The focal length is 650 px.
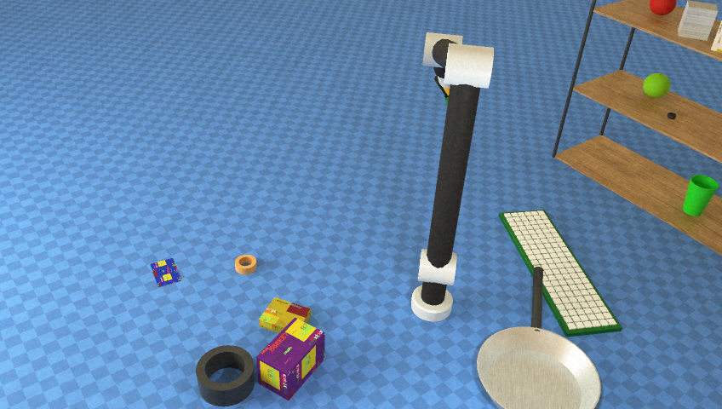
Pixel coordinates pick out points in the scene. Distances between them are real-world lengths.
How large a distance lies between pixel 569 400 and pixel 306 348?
0.53 meters

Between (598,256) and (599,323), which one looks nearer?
(599,323)

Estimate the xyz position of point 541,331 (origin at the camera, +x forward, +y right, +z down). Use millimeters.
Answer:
(1372, 381, 268)

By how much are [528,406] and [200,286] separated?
75.8cm

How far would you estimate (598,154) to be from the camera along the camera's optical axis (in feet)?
6.66

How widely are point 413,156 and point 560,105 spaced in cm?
66.3

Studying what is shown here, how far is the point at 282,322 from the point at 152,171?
72.4 cm

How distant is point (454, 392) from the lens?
4.225 feet

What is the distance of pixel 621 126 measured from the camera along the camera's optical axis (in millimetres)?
2196

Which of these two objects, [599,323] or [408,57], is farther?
[408,57]

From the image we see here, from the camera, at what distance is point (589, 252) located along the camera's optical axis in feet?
5.43

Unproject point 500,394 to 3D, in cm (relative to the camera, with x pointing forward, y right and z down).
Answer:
(128.3, 27.4, 37.5)

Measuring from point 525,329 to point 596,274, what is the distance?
32.3 cm

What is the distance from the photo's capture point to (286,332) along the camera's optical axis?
1.28 metres

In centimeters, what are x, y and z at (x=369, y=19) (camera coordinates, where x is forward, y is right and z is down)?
(288.4, 4.0, -82.0)

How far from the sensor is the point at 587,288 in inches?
59.91

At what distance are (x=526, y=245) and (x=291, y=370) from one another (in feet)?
2.36

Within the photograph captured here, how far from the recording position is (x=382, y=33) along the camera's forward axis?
2.76 metres

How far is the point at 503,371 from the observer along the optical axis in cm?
133.1

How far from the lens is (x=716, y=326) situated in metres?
1.46

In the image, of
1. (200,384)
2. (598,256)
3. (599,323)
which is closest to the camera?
(200,384)

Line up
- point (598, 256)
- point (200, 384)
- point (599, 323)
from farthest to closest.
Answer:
point (598, 256) > point (599, 323) > point (200, 384)

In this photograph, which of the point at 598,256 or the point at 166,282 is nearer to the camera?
the point at 166,282
